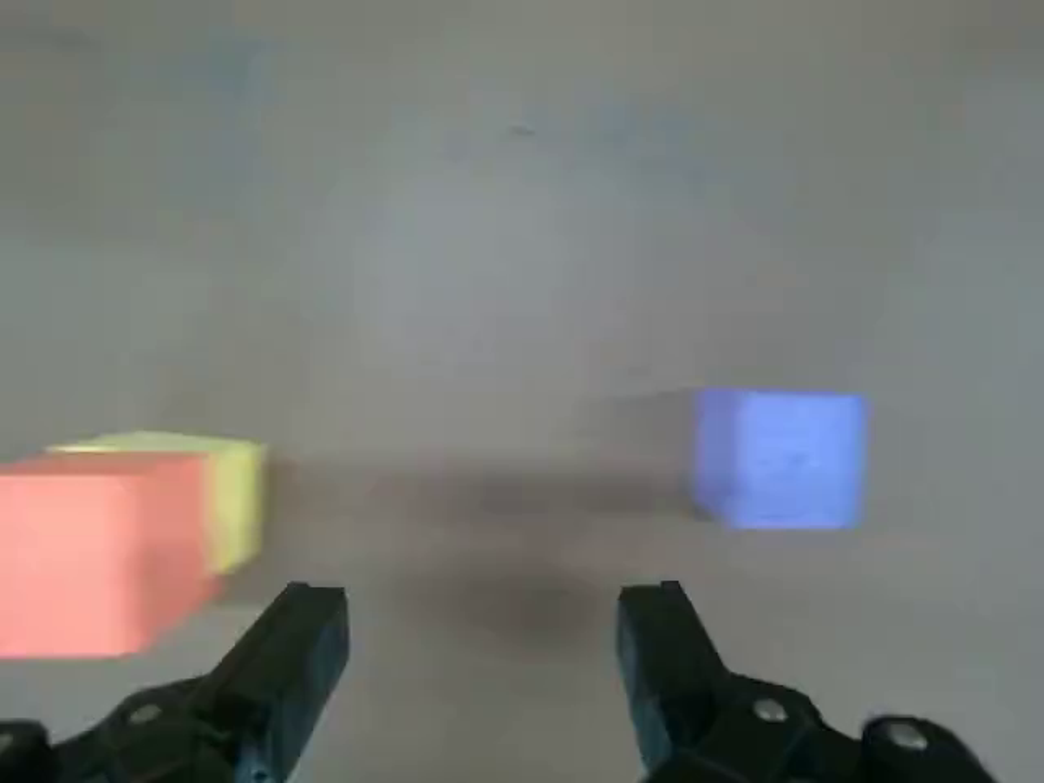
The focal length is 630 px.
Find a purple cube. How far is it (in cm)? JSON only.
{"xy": [780, 455], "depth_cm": 26.7}
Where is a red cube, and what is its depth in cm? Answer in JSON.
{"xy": [103, 530], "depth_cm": 21.5}
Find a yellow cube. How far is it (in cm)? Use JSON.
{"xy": [237, 460], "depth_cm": 30.9}
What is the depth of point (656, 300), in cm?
32.7
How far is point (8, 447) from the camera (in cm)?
32.4
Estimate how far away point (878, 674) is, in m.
0.34
